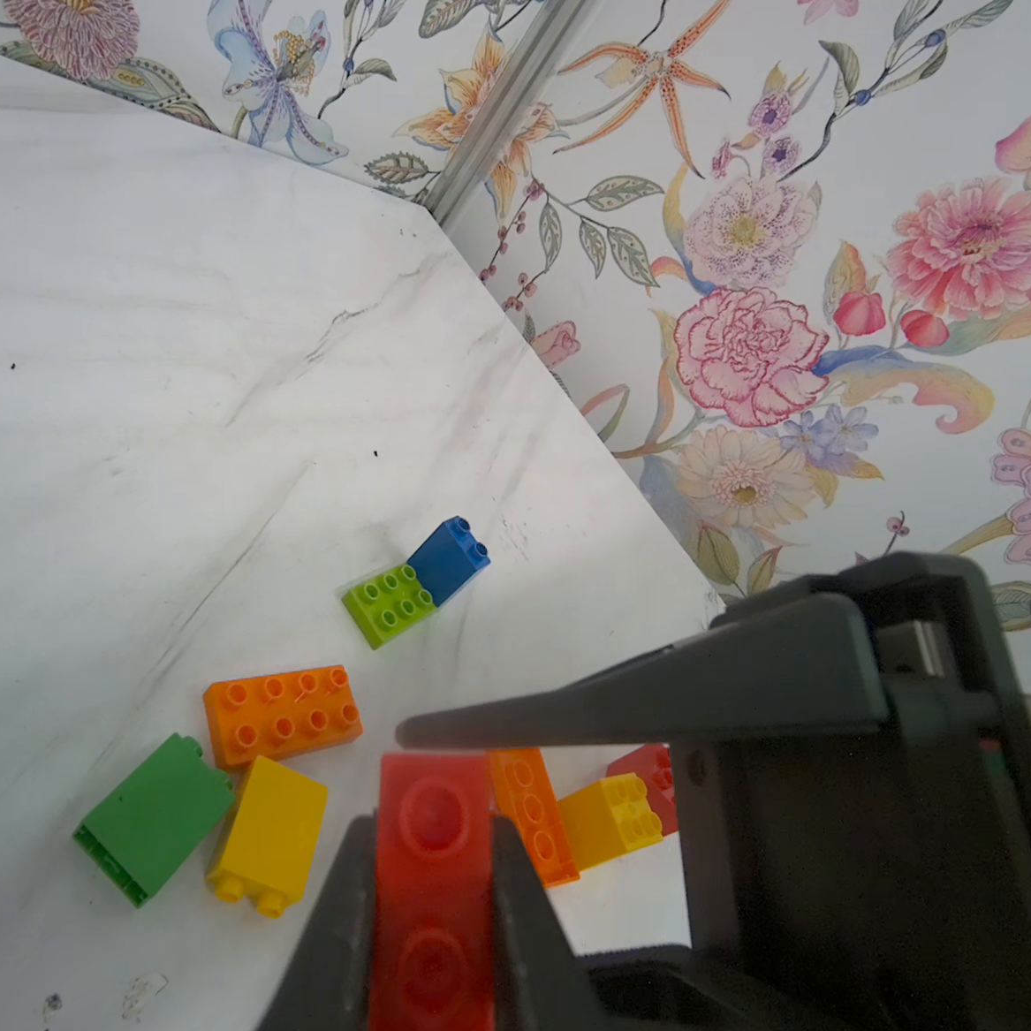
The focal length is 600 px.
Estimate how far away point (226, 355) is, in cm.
37.1
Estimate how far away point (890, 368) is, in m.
0.568
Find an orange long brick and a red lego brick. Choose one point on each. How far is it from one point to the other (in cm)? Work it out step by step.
Orange long brick: at (284, 713), depth ≈ 24.8 cm
Red lego brick: at (434, 882), depth ≈ 7.6 cm
Offset in the image plane ≈ 7.1 cm
Depth offset = 24.8 - 7.6 = 17.2 cm
Distance = √(offset in the image plane² + depth offset²) = √(7.1² + 17.2²) = 18.6 cm
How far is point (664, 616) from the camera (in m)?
0.520
